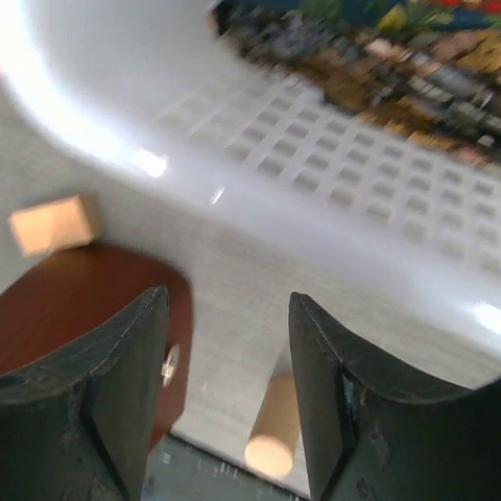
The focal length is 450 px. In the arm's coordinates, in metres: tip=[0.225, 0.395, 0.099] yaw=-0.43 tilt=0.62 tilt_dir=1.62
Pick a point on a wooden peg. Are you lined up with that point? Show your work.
Wooden peg: at (271, 426)
Going straight down, the gripper lands at: (282, 232)
Gap right in the image ≈ 0.007 m, ignoring height (the point only appears left of the landing spot because of the viewpoint)
Gap up in the image ≈ -0.088 m
Image right, in the arm's axes = (cos(yaw), sin(yaw)) = (cos(-0.43), sin(-0.43)) = (0.909, -0.417)
Image up, in the arm's axes = (-sin(yaw), cos(yaw)) = (0.417, 0.909)
Move = gap right * image right + gap up * image up = 0.007 * (0.909, -0.417) + (-0.088) * (0.417, 0.909) = (-0.030, -0.083) m
Goal = tip + move = (0.225, 0.395) + (-0.030, -0.083) = (0.195, 0.312) m
Distance to move = sqrt((-0.030)^2 + (-0.083)^2) = 0.088 m
Lined up (within 0.02 m)? 0.088 >= 0.02, so no
